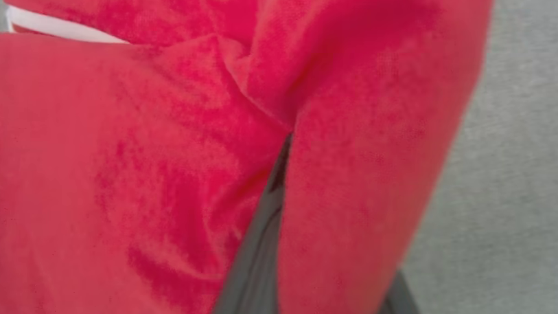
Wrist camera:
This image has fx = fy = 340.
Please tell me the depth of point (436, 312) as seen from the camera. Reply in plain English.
The distance between the lens and point (436, 312) is 0.147 meters.
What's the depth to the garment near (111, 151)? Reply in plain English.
The camera depth at the garment near (111, 151) is 0.147 meters.
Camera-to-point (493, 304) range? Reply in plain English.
The estimated depth of point (493, 304) from the camera is 0.145 meters.
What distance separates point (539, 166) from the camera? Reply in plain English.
The camera is separated from point (539, 166) by 0.138 meters.
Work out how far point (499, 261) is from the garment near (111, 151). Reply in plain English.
The 3D distance between point (499, 261) and the garment near (111, 151) comes to 0.173 meters.
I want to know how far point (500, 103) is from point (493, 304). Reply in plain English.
The direct distance between point (500, 103) and point (493, 304) works out to 0.089 meters.
